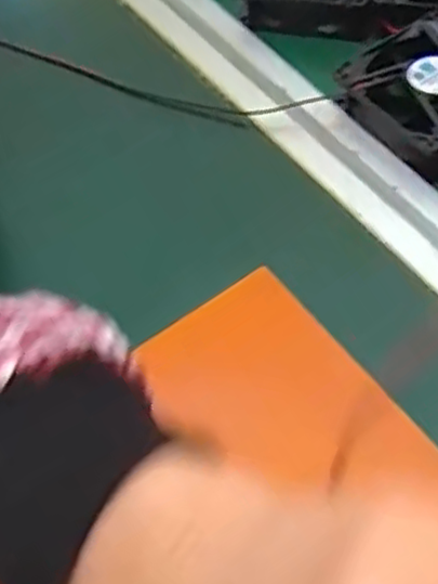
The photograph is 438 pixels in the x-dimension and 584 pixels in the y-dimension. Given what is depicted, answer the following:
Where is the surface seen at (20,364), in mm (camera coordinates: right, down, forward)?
(-52, 20, 205)

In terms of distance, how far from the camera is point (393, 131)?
39.3 centimetres

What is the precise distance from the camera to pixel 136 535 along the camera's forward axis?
17.3cm

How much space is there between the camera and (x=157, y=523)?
6.83 inches

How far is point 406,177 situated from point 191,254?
0.173 m

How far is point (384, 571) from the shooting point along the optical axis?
12.6 cm

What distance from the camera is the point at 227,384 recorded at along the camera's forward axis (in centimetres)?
33.8

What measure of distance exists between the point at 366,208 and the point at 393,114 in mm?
62

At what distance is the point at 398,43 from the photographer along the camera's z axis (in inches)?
16.31

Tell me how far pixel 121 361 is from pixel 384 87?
0.806ft

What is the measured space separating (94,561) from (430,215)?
25.7 cm

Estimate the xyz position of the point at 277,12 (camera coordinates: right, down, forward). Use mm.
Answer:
(36, -164, 448)

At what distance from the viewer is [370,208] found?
37.2cm

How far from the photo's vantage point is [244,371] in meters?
0.339

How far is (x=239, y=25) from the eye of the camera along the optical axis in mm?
481

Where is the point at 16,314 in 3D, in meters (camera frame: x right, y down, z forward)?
(-0.055, 0.007, 0.218)
